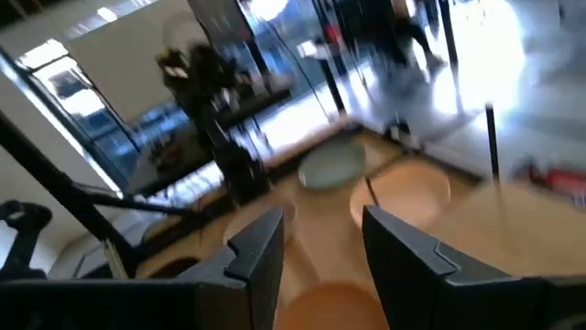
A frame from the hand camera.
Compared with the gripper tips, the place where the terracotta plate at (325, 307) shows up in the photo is lower.
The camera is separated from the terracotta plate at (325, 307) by 46 cm.
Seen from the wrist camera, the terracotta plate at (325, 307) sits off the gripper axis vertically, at 31 cm down.
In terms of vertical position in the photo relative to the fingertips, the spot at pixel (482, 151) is further up.
